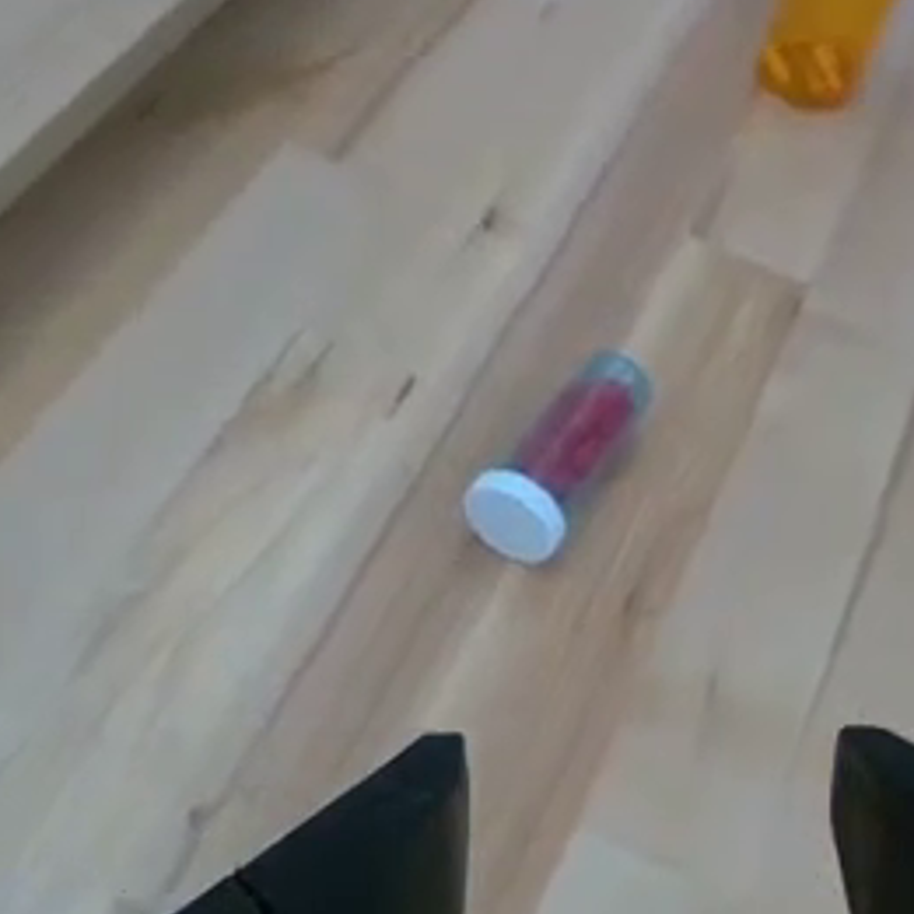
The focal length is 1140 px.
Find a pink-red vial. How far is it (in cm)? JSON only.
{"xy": [523, 499], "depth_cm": 28.5}
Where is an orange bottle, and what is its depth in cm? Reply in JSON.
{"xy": [835, 43], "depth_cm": 40.2}
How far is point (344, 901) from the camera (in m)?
0.07
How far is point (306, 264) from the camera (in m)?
0.34
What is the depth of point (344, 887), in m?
0.07
